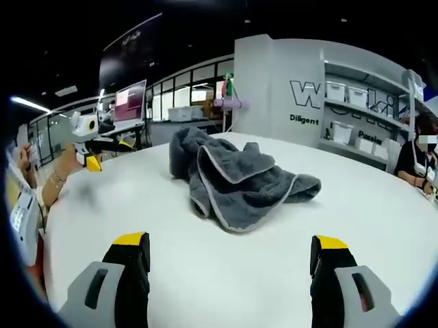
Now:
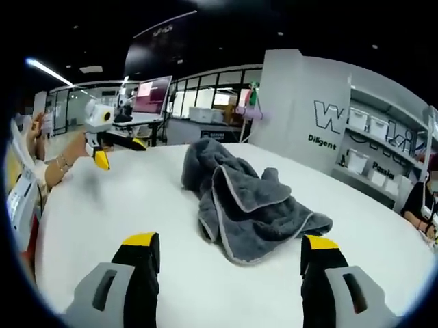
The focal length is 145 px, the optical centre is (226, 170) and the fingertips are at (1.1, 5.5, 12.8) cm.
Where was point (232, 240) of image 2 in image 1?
[225, 212]
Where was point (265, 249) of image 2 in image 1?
[257, 215]
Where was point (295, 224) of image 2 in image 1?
[283, 187]
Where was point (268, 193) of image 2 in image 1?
[251, 162]
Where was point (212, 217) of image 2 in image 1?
[202, 193]
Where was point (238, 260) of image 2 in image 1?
[233, 228]
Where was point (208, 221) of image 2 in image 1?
[199, 197]
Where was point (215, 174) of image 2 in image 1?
[199, 155]
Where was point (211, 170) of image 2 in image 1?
[195, 153]
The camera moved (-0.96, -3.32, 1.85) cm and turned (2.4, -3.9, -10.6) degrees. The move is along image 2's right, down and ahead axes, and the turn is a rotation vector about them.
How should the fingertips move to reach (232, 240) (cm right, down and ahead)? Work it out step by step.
Same point in image 1: (225, 212)
Lens distortion: too large to triangulate
Depth: about 20.8 cm
Right of the camera: about 0.8 cm
Down from the camera: about 11.0 cm
From the fingertips = (right, down, depth) - fingertips = (0.8, 11.0, 20.8) - (1.1, 5.5, 12.8) = (-0.3, 5.5, 8.0) cm
Between the fingers? no
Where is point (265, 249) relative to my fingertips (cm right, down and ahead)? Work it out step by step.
Same point in image 1: (257, 215)
Lens distortion: too large to triangulate
Depth: about 20.4 cm
Right of the camera: about 6.2 cm
Down from the camera: about 12.7 cm
From the fingertips = (right, down, depth) - fingertips = (6.2, 12.7, 20.4) - (1.1, 5.5, 12.8) = (5.1, 7.2, 7.6) cm
Between the fingers? no
